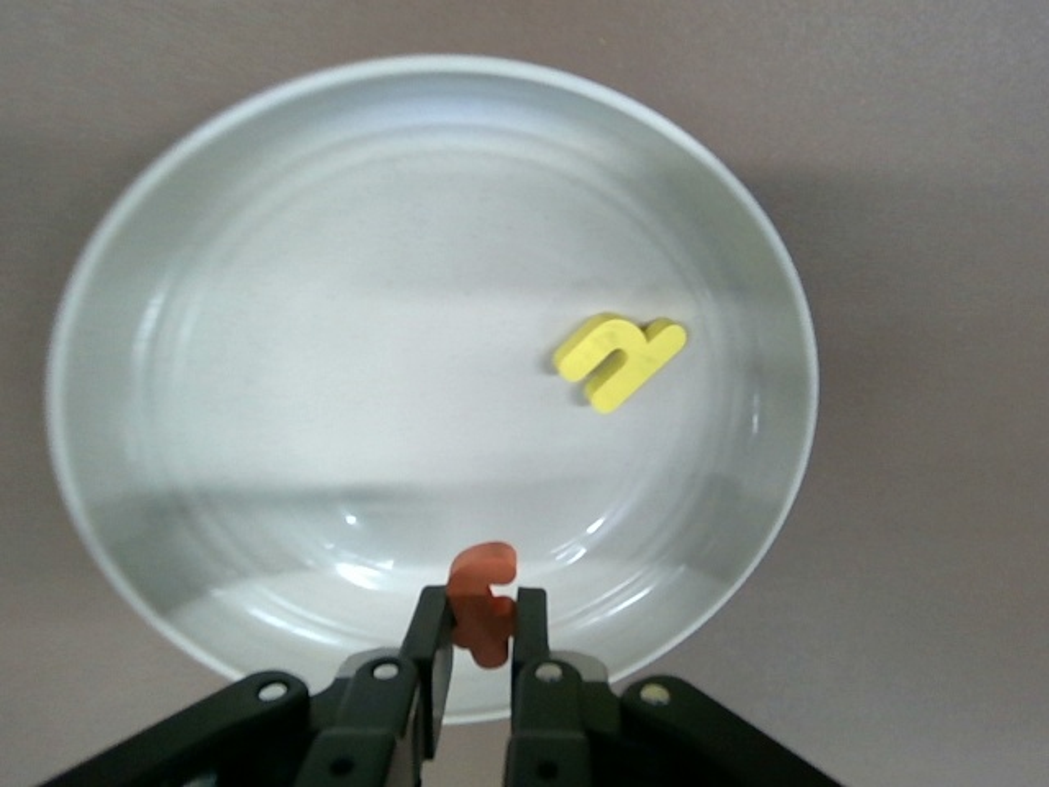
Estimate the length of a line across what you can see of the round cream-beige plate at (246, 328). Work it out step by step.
Actual span ≈ 18.9 cm
Edges: (45, 376), (817, 364)
Span in the image = √((817 - 45)² + (376 - 364)²) = 772 px
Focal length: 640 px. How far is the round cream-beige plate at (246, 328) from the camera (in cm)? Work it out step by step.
Distance from the camera = focal length · actual span / span in the image = 640 · 18.9 / 772 = 15.7 cm
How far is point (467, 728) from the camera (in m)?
0.251
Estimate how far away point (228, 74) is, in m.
0.145
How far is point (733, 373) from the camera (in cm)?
18.6
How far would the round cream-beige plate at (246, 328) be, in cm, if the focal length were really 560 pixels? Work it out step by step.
Distance from the camera = focal length · actual span / span in the image = 560 · 18.9 / 772 = 13.7 cm
